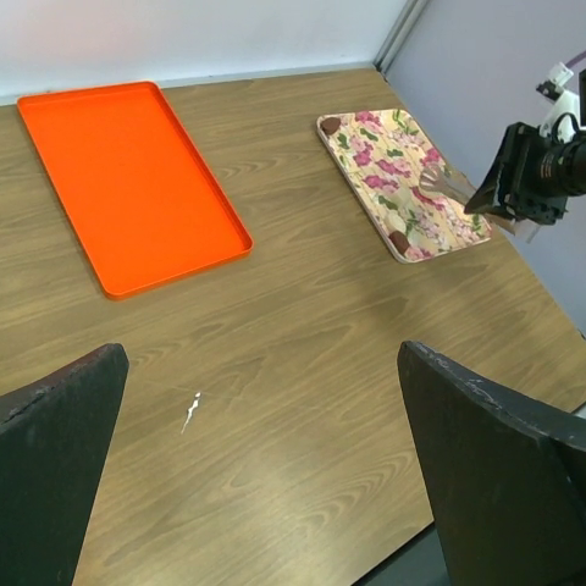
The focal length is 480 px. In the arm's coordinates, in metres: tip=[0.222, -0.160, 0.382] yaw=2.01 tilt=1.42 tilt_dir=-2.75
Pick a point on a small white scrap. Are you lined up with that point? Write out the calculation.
Small white scrap: at (197, 397)
Where the gripper would land, going straight down: (150, 504)
Offset right in the picture: about 0.038 m
Offset up in the picture: about 0.111 m
Picture right, in the arm's axes = (cos(yaw), sin(yaw)) = (cos(2.01), sin(2.01)) = (-0.425, 0.905)
Picture up, in the arm's axes = (-sin(yaw), cos(yaw)) = (-0.905, -0.425)
Move = offset right * picture right + offset up * picture up = 0.038 * (-0.425, 0.905) + 0.111 * (-0.905, -0.425) = (-0.117, -0.013) m
New position = tip + move = (0.222, -0.160) + (-0.117, -0.013) = (0.105, -0.173) m
Distance to move = sqrt((-0.117)^2 + (-0.013)^2) = 0.118 m
Lined up (within 0.02 m)? 0.118 >= 0.02, so no
